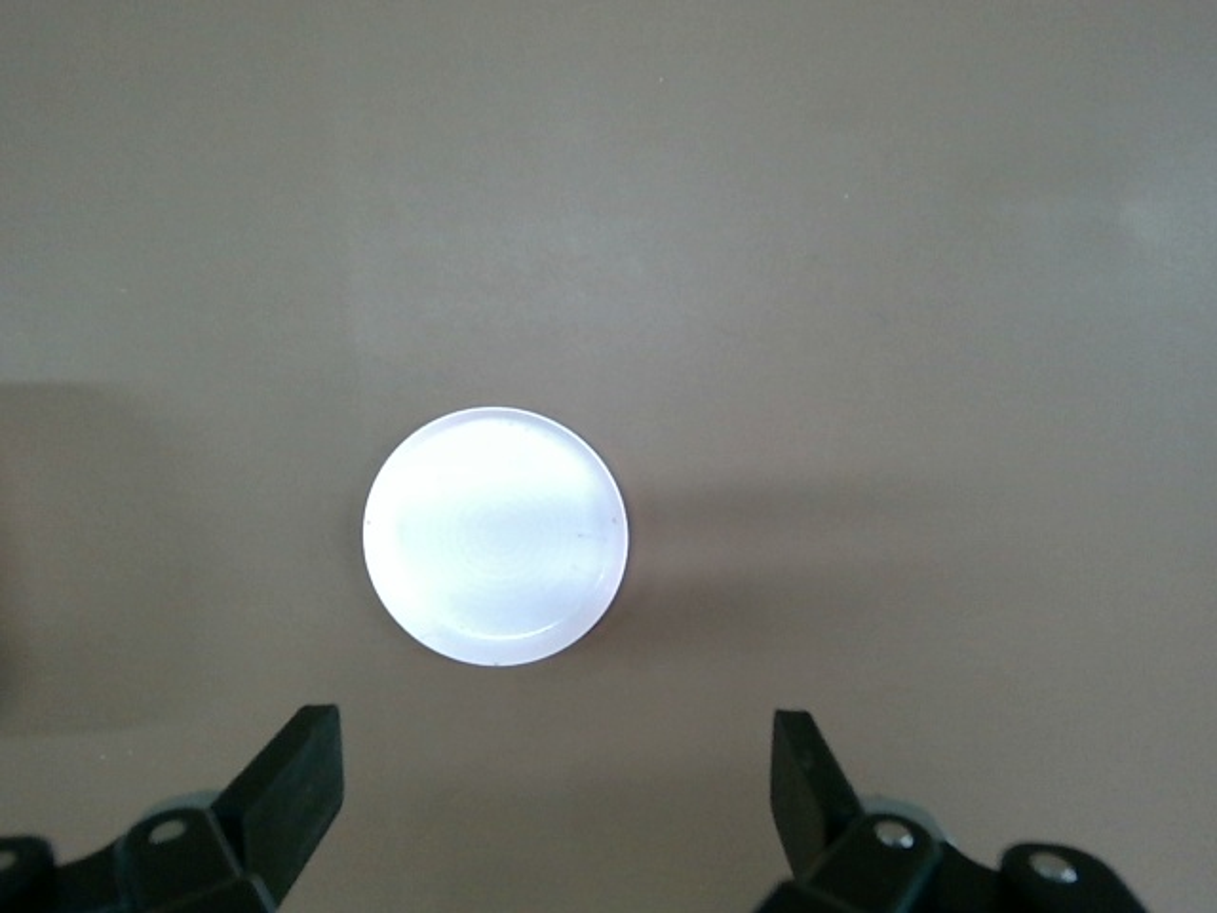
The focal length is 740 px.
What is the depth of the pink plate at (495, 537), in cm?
52.1
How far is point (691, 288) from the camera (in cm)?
51.5
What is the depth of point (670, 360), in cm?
52.1
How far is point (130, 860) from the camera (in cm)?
10.0
